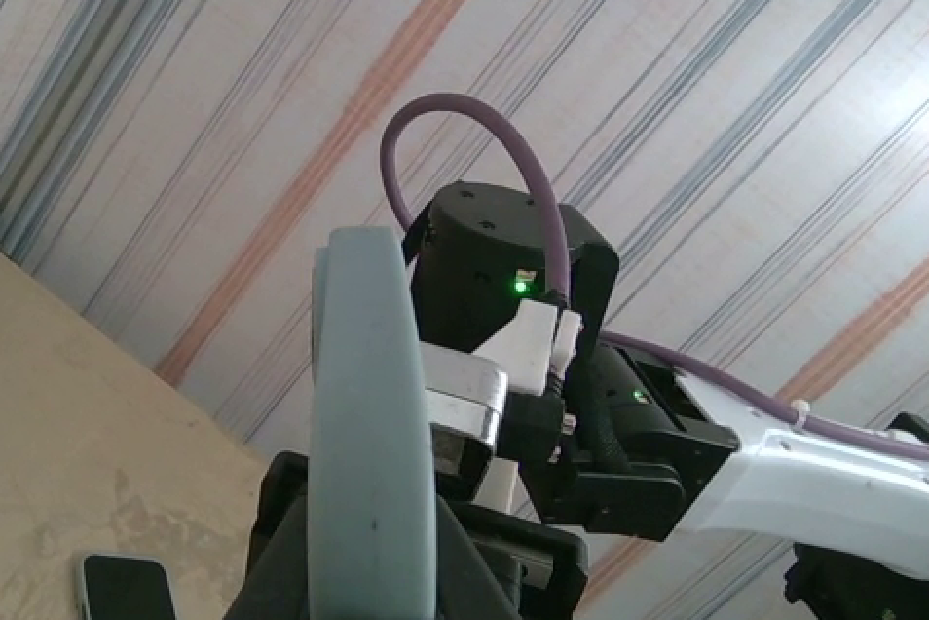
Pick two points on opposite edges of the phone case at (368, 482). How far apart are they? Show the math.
True span ≈ 1.3 cm
Endpoints: (308, 482), (433, 482)
Span in pixels = 433 - 308 = 125 px
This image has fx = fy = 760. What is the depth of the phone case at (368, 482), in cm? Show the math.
Depth = focal length · true span / span in pixels = 760 · 1.3 / 125 = 7.9 cm
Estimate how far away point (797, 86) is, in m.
0.695
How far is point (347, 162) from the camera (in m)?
0.781
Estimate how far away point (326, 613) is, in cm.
7.1
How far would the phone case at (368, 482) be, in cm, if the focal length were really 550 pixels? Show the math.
Depth = focal length · true span / span in pixels = 550 · 1.3 / 125 = 5.7 cm
